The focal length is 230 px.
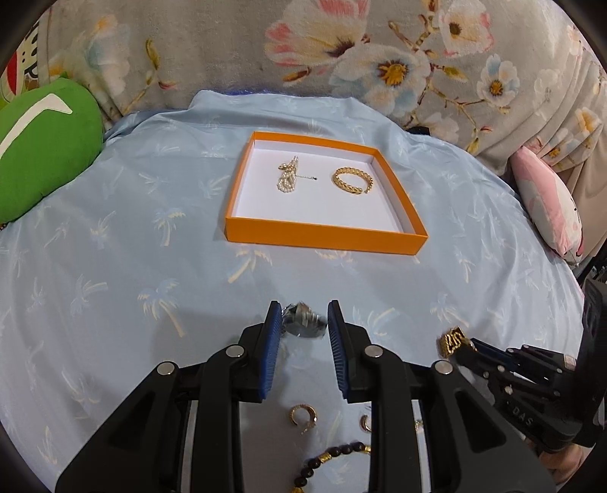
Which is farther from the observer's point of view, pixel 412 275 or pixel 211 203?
pixel 211 203

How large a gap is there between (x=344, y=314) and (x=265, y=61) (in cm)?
43.7

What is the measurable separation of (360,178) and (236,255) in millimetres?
223

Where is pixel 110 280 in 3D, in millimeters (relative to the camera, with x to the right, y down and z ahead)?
(-175, 31, 157)

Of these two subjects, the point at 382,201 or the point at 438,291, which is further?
the point at 382,201

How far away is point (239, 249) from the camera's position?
0.688 feet

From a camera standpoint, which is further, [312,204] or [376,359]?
[312,204]

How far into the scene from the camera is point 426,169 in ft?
1.258

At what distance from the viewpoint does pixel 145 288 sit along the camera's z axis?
0.162m

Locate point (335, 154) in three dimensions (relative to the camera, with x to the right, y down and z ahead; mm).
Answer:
(53, -149, 359)

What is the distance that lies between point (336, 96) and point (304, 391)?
50.3 centimetres

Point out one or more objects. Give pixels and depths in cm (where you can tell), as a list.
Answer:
- floral fabric [342,57]: 33.3 cm
- pink cushion [546,201]
- black bead bracelet [335,451]
- green cushion [42,152]
- gold link bracelet [453,339]
- silver chain bracelet [304,321]

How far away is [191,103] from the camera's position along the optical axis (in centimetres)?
33.4

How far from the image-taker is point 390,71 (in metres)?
0.349

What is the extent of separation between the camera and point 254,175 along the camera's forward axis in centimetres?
29.4

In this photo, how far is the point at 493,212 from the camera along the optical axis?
38.1cm

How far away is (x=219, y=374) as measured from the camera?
6.4cm

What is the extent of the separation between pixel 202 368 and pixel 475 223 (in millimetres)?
436
